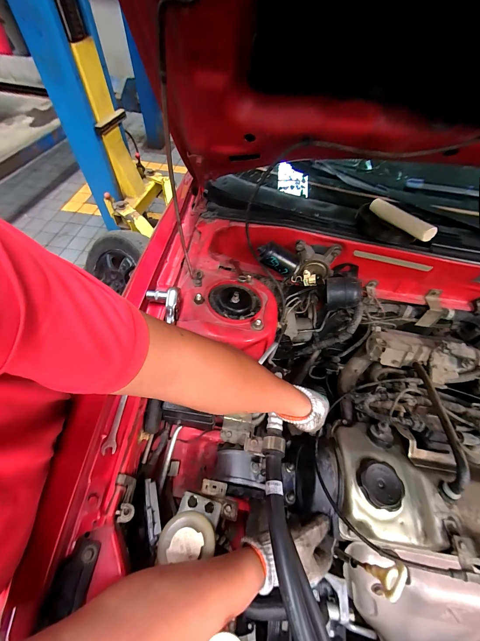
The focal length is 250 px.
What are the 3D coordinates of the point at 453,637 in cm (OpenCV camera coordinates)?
(35.8, 52.9, 41.9)

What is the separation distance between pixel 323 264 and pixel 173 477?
530 mm

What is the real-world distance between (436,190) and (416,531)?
2.237 ft

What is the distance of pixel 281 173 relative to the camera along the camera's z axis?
101.1 cm

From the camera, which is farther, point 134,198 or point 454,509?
point 134,198

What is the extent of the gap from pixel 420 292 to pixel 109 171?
5.962 ft

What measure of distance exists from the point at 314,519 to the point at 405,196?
709mm

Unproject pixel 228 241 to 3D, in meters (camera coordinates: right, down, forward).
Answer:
(-0.030, -0.206, 0.655)

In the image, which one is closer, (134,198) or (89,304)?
(89,304)

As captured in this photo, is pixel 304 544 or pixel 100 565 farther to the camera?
pixel 304 544

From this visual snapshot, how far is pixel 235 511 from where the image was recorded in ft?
1.395

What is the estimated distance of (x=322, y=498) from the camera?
0.417 m

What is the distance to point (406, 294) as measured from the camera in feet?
2.095

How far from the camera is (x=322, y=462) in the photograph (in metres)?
0.429

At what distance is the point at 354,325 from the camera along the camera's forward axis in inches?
23.53

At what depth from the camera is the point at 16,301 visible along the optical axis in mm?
162

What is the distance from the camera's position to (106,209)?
166.7 centimetres

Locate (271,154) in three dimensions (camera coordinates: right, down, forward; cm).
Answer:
(6.0, -31.9, 48.2)

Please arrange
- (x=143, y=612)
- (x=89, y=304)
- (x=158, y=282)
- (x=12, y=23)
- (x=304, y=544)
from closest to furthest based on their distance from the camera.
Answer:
(x=89, y=304), (x=143, y=612), (x=304, y=544), (x=158, y=282), (x=12, y=23)

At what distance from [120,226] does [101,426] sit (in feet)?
5.443

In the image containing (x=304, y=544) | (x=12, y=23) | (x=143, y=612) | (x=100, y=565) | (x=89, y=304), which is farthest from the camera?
(x=12, y=23)

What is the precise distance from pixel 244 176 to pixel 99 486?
0.703 meters

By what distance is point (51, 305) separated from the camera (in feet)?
0.586
